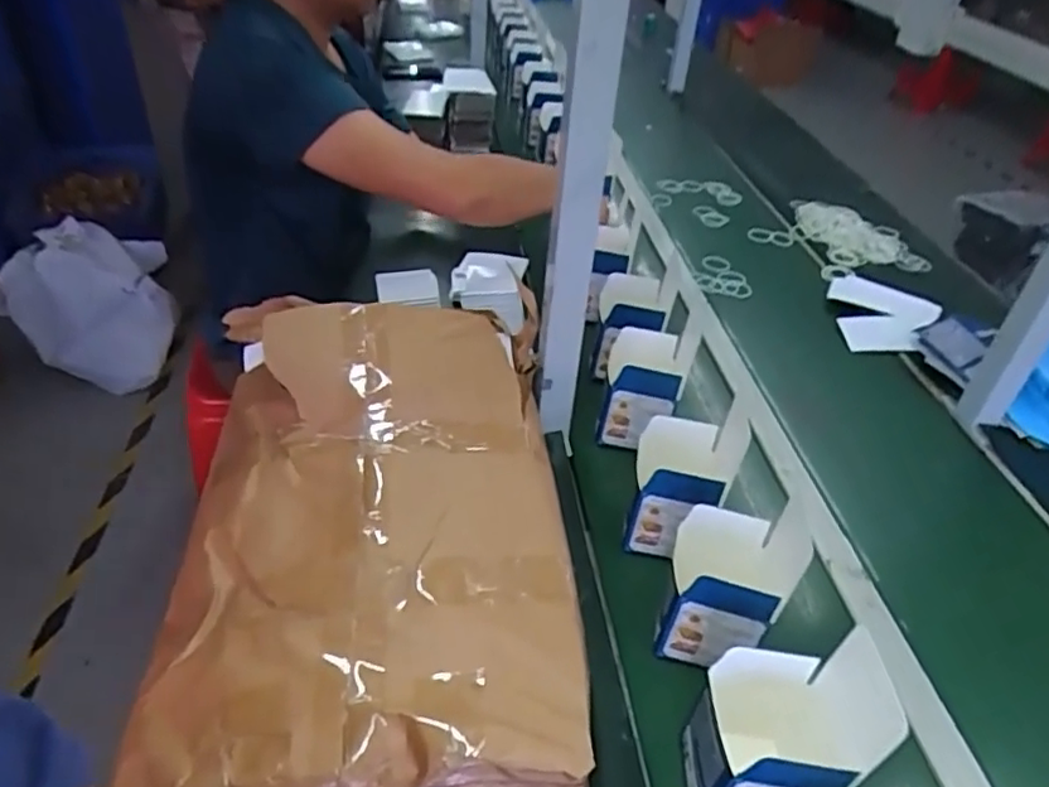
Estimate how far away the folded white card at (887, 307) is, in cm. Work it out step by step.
Opposite edges: (829, 284), (936, 320)
Actual size ~ 18.4 cm
Apparent size = sqrt((936 - 829)**2 + (320 - 284)**2) = 113 px
Focal length ~ 720 px
Distance from the camera = focal length * actual size / apparent size = 720 * 18.4 / 113 = 117.2 cm
